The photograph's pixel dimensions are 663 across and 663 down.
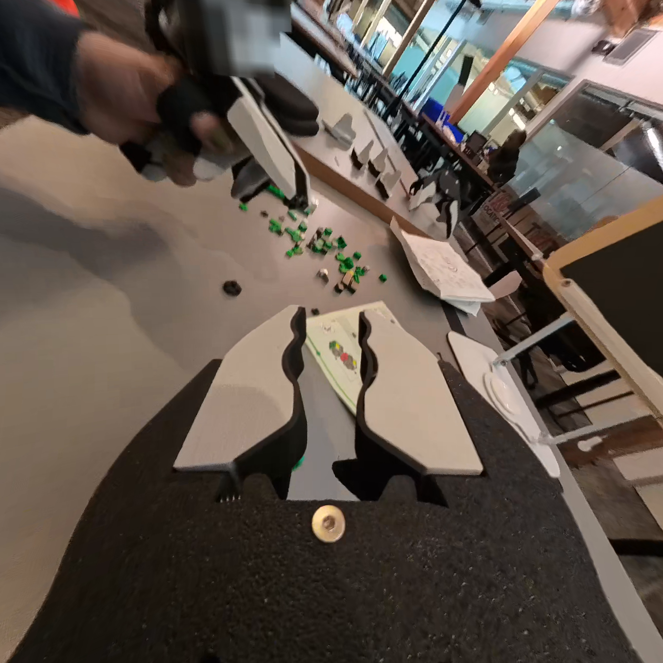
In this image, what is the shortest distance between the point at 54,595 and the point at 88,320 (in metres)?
0.178

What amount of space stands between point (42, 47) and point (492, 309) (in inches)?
142.09

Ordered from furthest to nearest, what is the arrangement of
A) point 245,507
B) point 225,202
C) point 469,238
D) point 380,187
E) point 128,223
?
point 469,238 > point 380,187 > point 225,202 > point 128,223 > point 245,507

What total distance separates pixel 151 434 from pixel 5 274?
0.186 meters

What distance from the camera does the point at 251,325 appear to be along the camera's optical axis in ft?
0.811

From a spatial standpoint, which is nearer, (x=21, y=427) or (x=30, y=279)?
(x=21, y=427)

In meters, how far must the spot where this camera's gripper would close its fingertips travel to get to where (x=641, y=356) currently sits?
0.392

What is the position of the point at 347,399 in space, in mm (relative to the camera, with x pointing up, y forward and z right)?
(-62, 257, 15)

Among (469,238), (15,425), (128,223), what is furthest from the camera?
(469,238)

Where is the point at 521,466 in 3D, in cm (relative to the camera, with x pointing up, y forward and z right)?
(-3.1, 6.3, 4.3)

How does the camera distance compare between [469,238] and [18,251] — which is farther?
[469,238]

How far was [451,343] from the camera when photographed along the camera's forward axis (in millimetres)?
453

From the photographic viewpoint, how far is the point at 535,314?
2052mm

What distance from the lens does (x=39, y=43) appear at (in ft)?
0.522

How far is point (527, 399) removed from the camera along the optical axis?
51.2cm

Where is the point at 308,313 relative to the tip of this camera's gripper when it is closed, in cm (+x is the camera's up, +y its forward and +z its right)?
(1.0, 15.8, -2.5)

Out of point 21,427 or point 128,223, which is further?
point 128,223

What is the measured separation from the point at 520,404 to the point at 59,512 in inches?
22.19

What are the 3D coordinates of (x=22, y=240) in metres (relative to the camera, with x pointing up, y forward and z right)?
(0.059, 0.180, -0.200)

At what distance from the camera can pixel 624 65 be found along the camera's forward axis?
12.093 ft

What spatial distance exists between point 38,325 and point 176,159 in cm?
14.1

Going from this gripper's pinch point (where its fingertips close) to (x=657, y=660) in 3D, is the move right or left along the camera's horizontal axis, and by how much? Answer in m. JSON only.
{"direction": "right", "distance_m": 0.358}

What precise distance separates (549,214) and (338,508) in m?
5.384

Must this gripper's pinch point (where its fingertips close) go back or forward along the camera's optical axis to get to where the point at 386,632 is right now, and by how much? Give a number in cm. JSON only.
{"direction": "back", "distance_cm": 10.5}

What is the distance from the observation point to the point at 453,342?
45.8 centimetres

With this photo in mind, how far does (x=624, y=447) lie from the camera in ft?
5.718

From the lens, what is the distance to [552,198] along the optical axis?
4.091 metres
